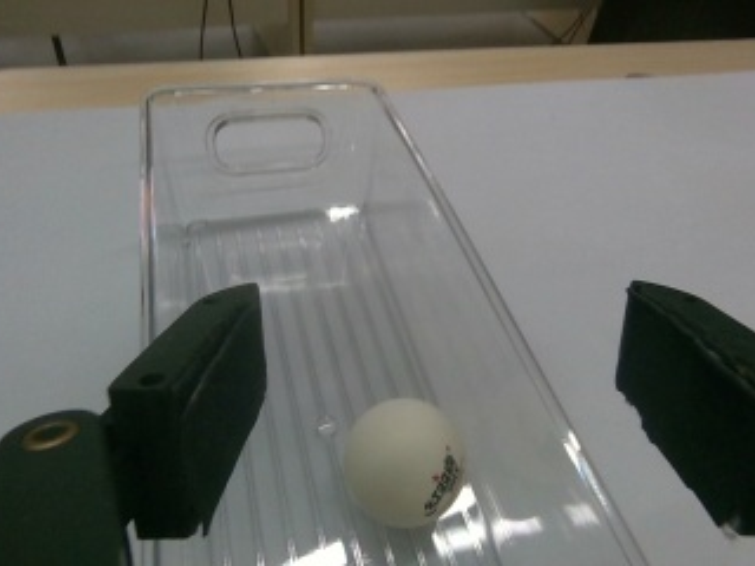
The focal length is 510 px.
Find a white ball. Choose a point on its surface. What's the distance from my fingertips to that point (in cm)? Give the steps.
Where the fingertips would meet: at (435, 317), depth ≈ 11.4 cm
White ball: at (404, 461), depth ≈ 15.9 cm
Forward = object depth - fingertip depth = 15.9 - 11.4 = 4.5 cm
Right of the fingertips ≈ -0.6 cm
Down from the fingertips ≈ 4.8 cm
Total distance = √(forward² + right² + down²) = √(4.5² + (-0.6)² + 4.8²) = 6.6 cm
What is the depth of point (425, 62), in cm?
45.4
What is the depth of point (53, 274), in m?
0.234
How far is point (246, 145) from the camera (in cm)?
23.8
